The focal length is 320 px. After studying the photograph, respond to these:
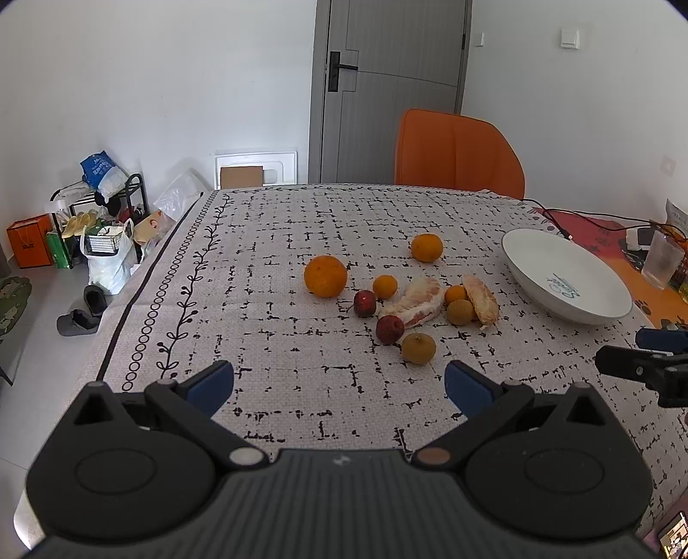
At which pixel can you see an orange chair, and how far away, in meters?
(458, 153), 0.871 meters

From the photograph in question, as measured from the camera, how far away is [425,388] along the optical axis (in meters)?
0.23

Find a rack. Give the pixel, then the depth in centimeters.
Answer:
(103, 215), 143.3 centimeters

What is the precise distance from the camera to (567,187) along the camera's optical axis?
3.115ft

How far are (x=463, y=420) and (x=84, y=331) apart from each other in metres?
1.59

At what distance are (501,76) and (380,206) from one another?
1.34 m

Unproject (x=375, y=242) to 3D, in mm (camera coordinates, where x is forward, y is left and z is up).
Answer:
(405, -44, 57)

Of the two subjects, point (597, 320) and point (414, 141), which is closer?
point (597, 320)

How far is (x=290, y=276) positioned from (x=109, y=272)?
4.954 feet

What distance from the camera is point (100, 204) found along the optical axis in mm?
1388

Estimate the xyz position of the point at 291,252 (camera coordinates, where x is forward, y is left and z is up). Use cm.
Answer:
(37.2, 5.8, 4.1)

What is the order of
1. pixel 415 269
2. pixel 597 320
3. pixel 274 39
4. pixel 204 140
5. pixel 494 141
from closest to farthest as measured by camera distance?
pixel 597 320
pixel 415 269
pixel 494 141
pixel 274 39
pixel 204 140

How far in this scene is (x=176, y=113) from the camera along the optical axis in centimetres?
138.8

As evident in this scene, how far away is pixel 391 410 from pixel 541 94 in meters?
1.42

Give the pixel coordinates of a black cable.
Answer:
(581, 217)

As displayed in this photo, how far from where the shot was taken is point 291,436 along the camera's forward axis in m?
0.19

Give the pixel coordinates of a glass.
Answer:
[664, 260]

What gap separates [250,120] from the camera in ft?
4.95

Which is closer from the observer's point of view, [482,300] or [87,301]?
[482,300]

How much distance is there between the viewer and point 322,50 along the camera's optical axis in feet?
4.34

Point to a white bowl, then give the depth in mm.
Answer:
[533, 262], 387 mm

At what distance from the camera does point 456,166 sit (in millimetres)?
884
